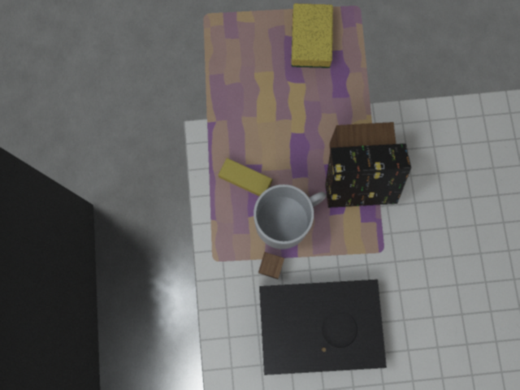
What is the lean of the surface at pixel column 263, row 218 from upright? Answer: 90 degrees
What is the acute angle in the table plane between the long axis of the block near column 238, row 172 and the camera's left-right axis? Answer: 26 degrees
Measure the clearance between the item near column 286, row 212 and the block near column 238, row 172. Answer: 0.2 inches
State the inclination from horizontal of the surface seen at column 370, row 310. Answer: 0 degrees
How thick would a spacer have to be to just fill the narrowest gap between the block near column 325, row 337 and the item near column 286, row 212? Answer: 2.3 inches
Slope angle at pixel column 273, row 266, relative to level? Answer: 0 degrees
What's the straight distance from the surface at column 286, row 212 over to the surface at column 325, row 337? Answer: 8.1 inches
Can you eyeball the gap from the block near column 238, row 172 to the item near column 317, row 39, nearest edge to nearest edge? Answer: 7.8 inches
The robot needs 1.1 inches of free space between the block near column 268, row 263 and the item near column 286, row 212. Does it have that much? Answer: No
